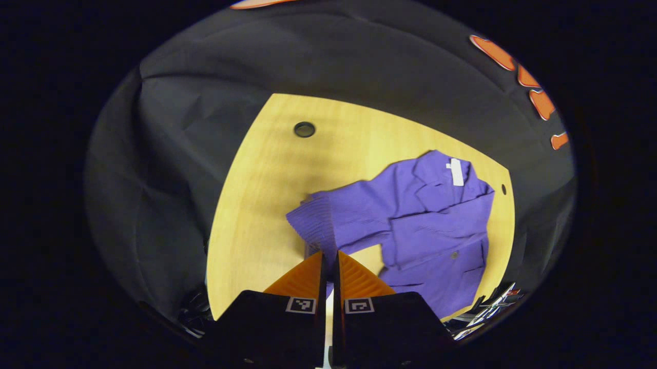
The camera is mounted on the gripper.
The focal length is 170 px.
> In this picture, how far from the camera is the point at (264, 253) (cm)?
around 29.0 cm
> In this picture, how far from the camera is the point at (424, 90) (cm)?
around 28.1 cm
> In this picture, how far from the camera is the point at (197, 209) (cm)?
around 64.9 cm
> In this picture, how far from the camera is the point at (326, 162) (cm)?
around 37.2 cm
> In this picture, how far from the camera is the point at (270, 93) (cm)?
around 41.5 cm
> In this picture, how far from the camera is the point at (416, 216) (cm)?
around 34.8 cm
